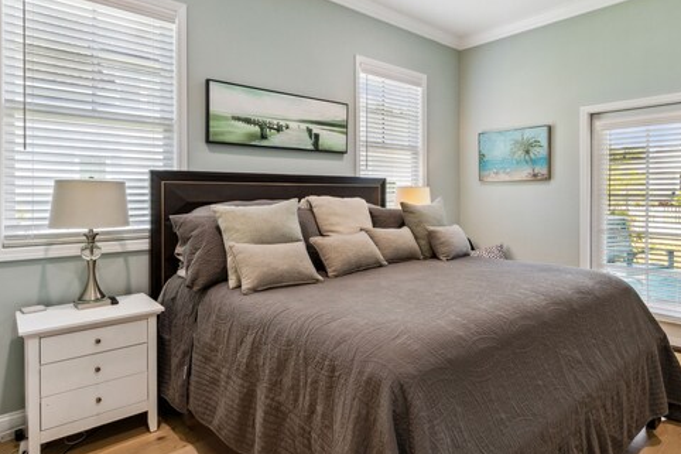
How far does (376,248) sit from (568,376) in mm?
1343

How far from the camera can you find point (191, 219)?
2.54 meters

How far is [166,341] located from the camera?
2.45 meters

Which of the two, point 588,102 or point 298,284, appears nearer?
point 298,284

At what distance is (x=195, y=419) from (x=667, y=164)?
3.73m

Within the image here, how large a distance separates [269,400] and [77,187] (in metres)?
1.38

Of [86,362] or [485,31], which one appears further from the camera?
[485,31]

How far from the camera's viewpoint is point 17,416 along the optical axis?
8.03ft

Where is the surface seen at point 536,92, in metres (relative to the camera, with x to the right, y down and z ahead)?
(1.88, -1.29, 4.04)

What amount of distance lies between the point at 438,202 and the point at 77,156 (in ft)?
7.85

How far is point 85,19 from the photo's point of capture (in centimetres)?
256

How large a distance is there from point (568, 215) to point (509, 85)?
4.67ft

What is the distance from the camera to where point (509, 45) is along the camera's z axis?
4.23 m

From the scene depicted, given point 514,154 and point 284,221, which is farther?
point 514,154

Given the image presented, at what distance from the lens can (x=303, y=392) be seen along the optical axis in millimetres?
1521

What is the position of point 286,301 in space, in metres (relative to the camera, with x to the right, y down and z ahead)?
(-0.22, 0.31, 1.90)

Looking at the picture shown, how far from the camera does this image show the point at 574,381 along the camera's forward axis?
65.3 inches

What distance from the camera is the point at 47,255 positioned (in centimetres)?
247

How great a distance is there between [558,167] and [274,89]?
8.61ft

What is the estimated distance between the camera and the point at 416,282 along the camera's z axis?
85.9 inches

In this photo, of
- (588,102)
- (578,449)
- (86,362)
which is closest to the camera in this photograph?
(578,449)

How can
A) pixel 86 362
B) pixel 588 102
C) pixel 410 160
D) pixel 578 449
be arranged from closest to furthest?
pixel 578 449, pixel 86 362, pixel 588 102, pixel 410 160

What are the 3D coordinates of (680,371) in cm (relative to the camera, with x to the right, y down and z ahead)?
(178, 75, 221)
